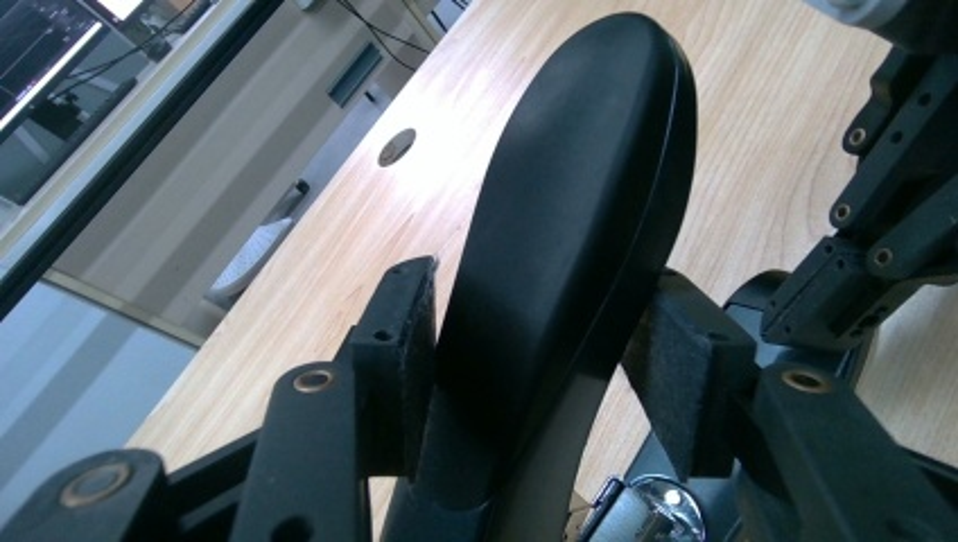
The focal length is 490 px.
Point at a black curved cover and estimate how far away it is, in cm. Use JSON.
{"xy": [584, 197], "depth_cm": 7.7}
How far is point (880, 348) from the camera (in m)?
0.173
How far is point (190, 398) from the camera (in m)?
0.456
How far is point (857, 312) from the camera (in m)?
0.145
